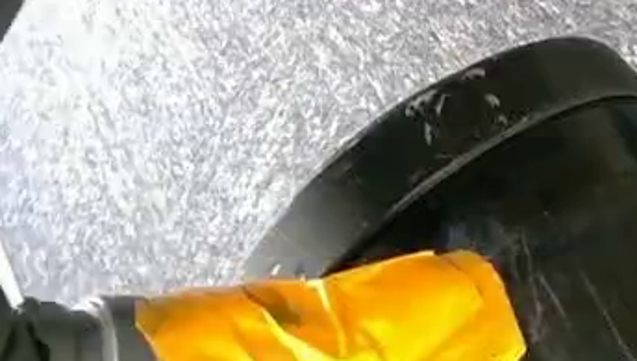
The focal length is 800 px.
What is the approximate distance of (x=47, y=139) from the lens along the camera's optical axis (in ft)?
4.580

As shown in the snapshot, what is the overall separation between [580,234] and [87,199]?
1233mm

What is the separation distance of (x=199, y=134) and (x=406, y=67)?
0.362 m

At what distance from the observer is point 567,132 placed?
137 mm

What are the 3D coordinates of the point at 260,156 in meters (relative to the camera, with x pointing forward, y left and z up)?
(0.989, 0.064, 0.031)

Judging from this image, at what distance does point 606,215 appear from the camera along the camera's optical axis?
0.403 ft

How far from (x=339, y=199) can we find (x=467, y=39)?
643mm

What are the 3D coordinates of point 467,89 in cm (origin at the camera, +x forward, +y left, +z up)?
(13.9, -2.6, 1.6)

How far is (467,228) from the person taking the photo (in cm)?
13.2

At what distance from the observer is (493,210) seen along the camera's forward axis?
0.430ft

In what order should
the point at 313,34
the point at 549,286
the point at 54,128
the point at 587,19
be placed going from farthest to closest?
the point at 54,128 → the point at 313,34 → the point at 587,19 → the point at 549,286

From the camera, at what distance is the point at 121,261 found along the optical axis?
1223 mm

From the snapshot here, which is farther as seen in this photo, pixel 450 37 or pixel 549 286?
pixel 450 37

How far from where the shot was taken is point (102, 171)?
4.135ft

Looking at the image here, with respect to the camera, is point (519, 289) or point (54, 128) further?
point (54, 128)

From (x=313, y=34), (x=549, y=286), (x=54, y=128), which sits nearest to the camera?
(x=549, y=286)

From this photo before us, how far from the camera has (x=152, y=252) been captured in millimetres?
1162

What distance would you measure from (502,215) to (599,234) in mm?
17

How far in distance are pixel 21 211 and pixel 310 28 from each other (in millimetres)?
746

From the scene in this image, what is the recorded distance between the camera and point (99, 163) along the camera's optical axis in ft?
4.175

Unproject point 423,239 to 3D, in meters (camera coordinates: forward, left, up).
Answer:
(0.136, -0.018, -0.010)
